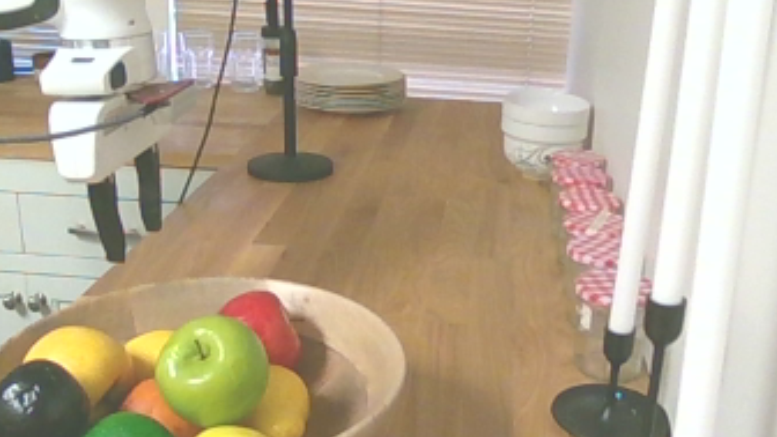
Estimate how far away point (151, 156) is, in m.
0.95
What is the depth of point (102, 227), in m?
0.88
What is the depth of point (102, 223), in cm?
87.8
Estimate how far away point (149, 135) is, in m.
0.93
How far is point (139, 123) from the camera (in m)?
0.91
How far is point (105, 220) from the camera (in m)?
0.88
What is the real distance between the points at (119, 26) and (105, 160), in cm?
12.4
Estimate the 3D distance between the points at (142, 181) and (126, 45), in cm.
17.3
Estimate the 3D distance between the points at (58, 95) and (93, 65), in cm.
4.3
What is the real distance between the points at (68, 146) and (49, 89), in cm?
5.4
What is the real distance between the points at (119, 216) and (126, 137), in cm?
7.6
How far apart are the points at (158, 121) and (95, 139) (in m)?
0.14
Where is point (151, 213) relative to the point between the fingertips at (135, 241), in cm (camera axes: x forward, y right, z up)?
3.2, 0.7, 2.8
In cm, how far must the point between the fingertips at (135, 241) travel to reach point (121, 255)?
4.8
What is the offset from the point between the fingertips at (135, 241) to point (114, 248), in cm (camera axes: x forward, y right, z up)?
-5.0, -0.4, -0.5
